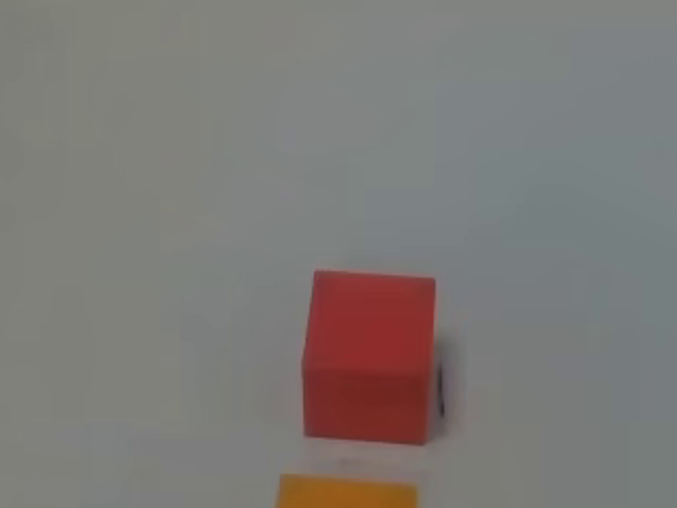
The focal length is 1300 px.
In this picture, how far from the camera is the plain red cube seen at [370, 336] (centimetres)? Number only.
40.8

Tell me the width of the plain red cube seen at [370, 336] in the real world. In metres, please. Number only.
0.041

